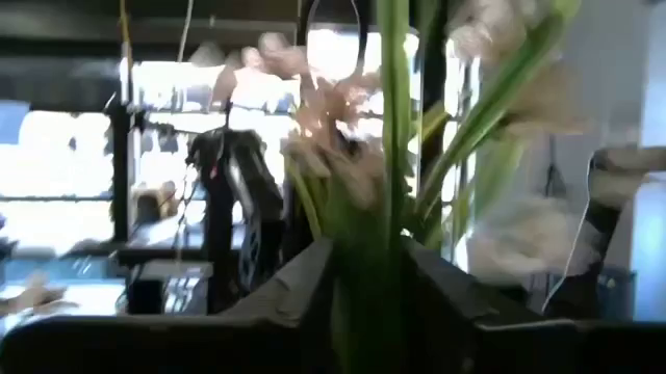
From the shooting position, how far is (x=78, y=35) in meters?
2.55

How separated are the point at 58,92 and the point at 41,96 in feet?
0.44

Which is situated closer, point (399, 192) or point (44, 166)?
point (399, 192)

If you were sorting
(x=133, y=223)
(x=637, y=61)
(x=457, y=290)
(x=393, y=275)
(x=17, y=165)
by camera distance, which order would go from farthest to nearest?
(x=17, y=165), (x=637, y=61), (x=133, y=223), (x=393, y=275), (x=457, y=290)

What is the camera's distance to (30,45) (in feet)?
8.34

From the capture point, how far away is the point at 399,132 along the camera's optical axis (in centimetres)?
9.6

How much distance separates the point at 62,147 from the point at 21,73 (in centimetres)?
62.4

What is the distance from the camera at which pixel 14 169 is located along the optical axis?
2.56 m

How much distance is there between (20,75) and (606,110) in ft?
14.24

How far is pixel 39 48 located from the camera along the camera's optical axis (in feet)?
8.36

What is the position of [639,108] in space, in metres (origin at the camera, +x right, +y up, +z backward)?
(2.010, 0.547, -2.209)

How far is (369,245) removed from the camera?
3.69 inches

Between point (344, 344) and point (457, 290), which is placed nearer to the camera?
point (457, 290)

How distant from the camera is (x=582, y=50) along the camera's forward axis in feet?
7.99

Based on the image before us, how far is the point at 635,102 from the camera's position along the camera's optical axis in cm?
222.0

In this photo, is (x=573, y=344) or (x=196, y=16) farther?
(x=196, y=16)

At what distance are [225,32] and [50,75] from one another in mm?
1409

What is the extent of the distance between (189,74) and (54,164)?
128.2 centimetres

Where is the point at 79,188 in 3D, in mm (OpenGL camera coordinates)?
(-2012, 19, -2618)

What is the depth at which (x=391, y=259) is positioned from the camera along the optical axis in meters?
0.09

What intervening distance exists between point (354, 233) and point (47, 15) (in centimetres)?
352.6

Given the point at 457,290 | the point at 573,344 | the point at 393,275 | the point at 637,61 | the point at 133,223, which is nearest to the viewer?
the point at 573,344

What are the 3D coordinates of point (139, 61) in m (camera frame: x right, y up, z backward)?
(-1.498, 0.989, -2.551)
